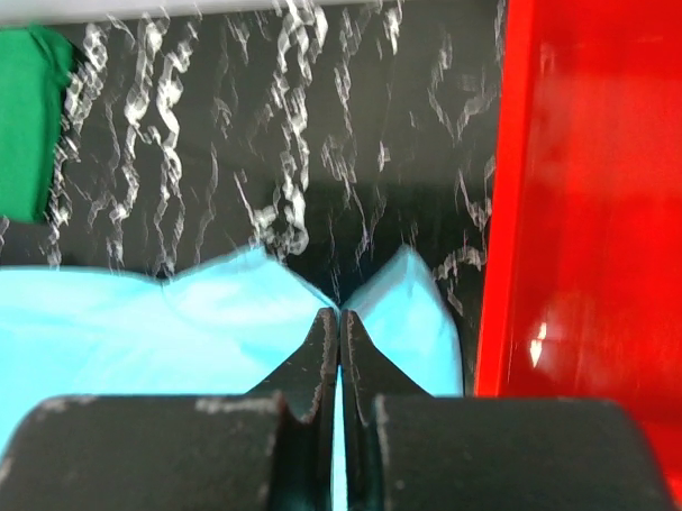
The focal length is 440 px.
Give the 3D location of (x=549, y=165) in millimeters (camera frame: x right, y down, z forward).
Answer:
(149, -64, 312)

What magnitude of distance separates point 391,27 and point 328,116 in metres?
0.086

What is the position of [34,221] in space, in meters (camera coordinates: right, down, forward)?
(-0.338, -0.037, 0.483)

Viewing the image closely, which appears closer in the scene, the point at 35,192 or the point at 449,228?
the point at 449,228

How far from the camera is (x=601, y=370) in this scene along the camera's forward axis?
11.64 inches

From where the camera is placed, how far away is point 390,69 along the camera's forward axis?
0.356 metres

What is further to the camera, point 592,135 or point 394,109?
point 394,109

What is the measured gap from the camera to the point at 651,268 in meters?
0.288

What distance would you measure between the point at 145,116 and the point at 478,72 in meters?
0.316

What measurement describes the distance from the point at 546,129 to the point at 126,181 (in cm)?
38.5

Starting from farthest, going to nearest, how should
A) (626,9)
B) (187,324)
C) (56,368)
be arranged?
(56,368), (187,324), (626,9)

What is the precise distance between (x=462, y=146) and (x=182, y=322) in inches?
11.45

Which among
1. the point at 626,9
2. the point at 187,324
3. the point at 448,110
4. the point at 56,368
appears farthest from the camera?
the point at 56,368

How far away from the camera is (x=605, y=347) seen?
29.6 cm

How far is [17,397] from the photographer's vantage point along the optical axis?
1.558ft

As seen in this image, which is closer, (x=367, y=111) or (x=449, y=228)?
(x=449, y=228)

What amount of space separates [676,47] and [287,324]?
0.338 metres

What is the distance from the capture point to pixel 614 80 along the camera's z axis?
0.986ft

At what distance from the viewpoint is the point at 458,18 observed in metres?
0.339

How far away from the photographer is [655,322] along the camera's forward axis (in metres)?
0.286

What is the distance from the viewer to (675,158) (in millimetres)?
286

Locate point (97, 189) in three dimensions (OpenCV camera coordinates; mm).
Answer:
(-252, -69, 455)

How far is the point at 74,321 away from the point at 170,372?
127 mm
